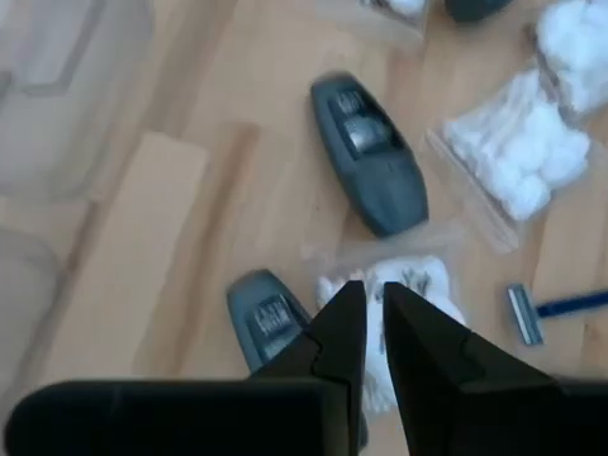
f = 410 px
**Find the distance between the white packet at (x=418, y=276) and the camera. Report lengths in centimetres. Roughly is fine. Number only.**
23

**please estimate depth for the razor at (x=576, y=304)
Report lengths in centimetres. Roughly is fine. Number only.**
26

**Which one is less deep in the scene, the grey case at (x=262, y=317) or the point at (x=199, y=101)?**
grey case at (x=262, y=317)

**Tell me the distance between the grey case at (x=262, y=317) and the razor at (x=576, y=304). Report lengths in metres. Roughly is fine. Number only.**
0.21

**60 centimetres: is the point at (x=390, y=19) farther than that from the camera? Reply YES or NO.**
NO

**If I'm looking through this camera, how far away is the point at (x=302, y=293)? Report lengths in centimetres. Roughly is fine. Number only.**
25

